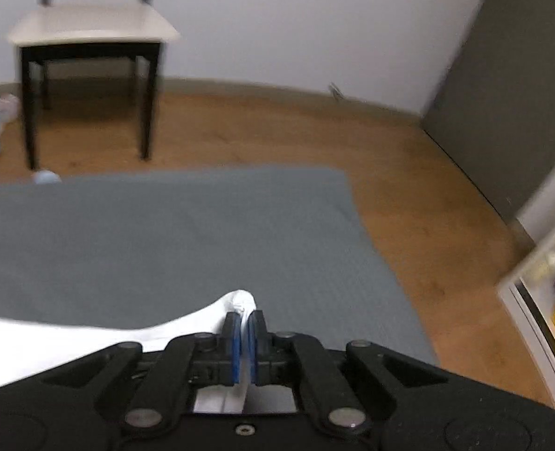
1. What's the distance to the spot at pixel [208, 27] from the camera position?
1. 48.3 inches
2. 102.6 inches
1.
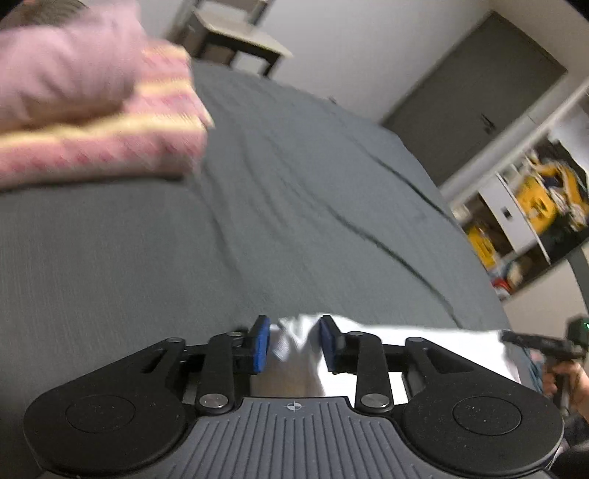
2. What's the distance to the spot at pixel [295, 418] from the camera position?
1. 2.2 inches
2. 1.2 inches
1.
